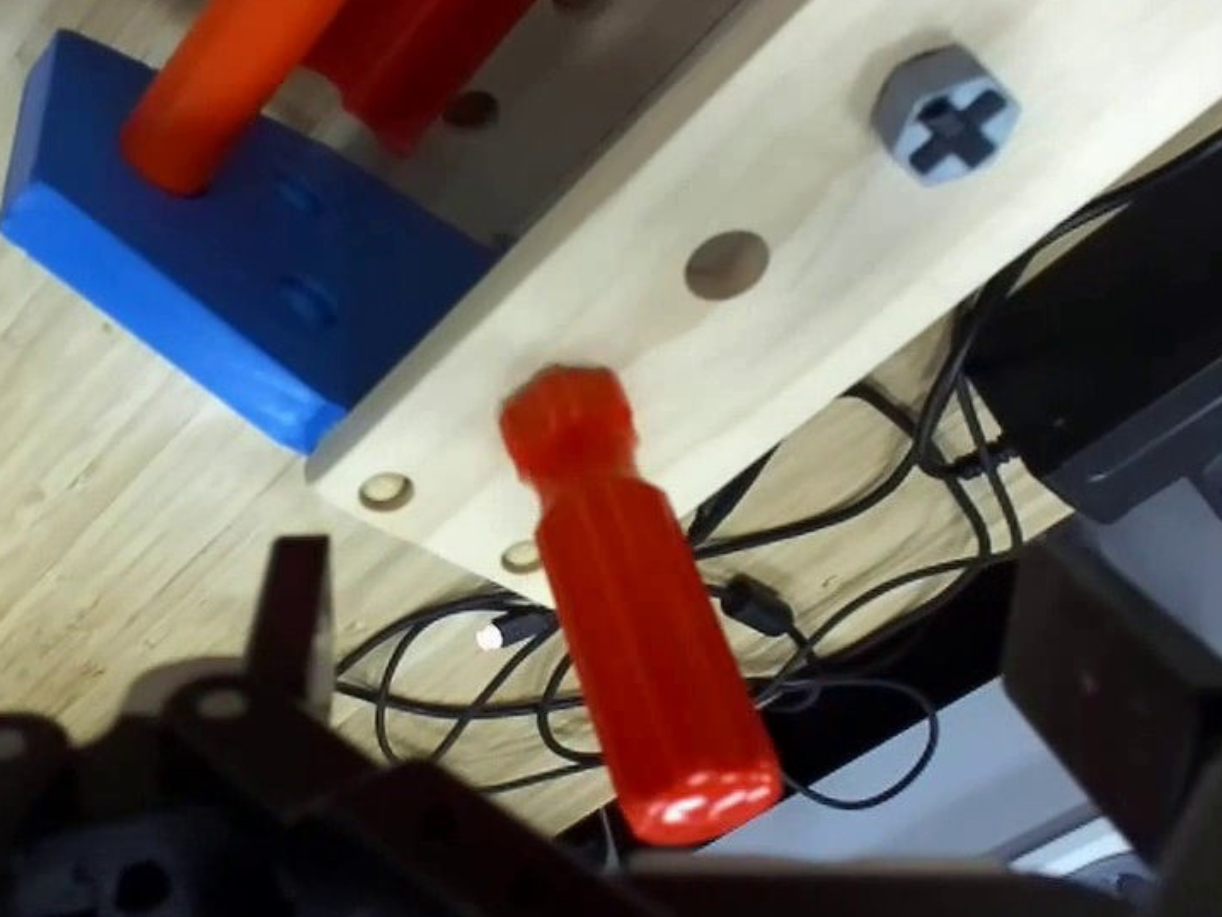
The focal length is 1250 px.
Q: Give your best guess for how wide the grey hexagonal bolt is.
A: 21mm
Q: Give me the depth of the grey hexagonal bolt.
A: 190mm
